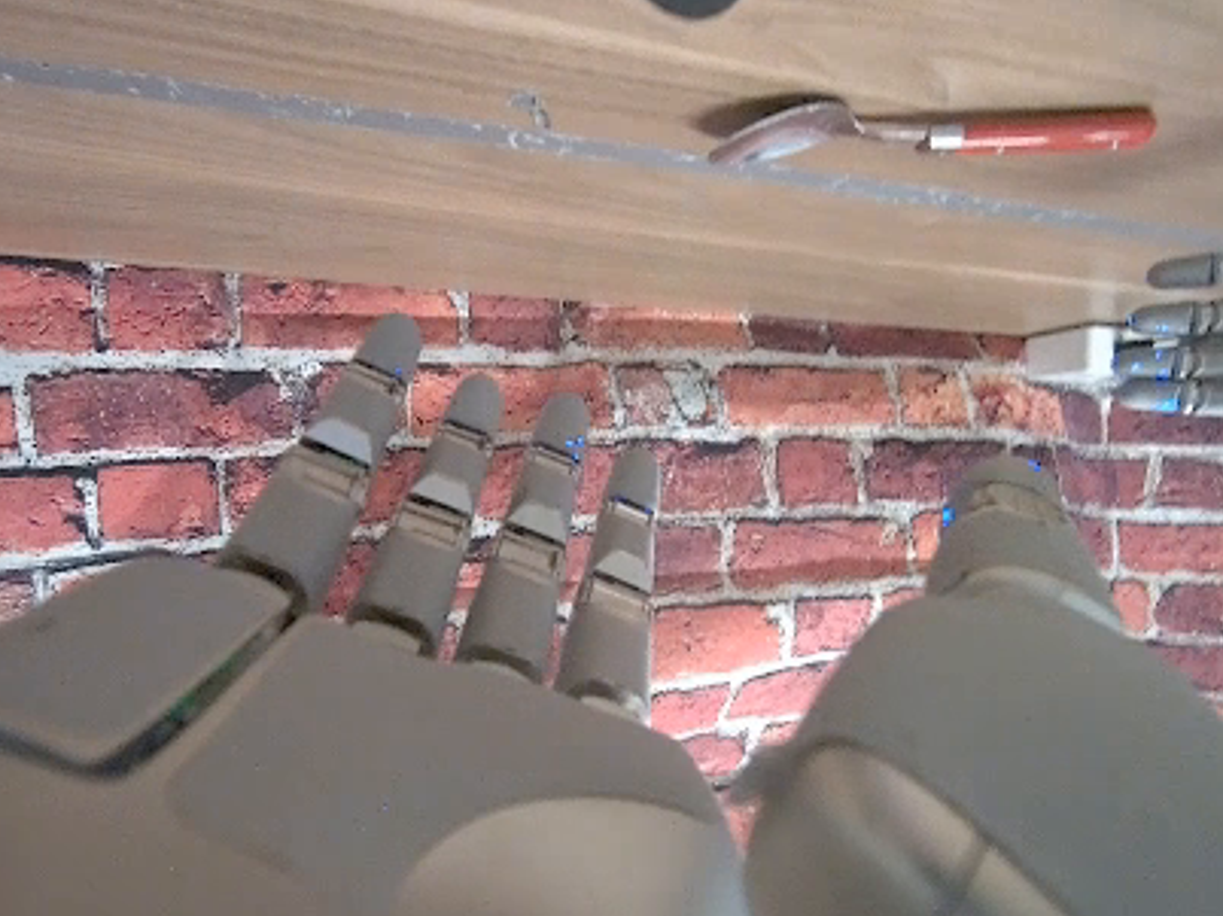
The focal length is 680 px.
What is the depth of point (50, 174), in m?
0.351
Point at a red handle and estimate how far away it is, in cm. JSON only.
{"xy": [1066, 129], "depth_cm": 29.3}
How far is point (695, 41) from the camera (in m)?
0.247
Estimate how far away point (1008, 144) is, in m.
0.298
